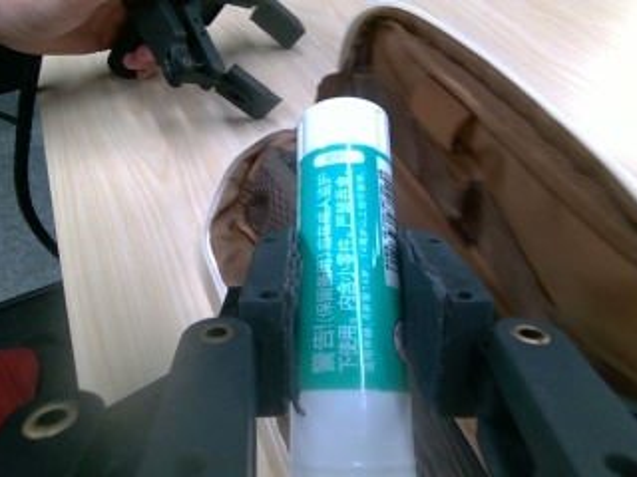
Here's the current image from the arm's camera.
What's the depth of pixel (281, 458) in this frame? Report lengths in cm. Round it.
~18cm

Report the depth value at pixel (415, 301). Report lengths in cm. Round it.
~9cm

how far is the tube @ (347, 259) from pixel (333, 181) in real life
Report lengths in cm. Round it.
~2cm

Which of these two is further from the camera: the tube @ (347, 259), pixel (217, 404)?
the tube @ (347, 259)

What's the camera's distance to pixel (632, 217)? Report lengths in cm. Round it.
~11cm

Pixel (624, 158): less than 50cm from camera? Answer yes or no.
yes

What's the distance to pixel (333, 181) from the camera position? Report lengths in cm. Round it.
~11cm

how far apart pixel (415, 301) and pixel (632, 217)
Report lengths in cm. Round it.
~7cm

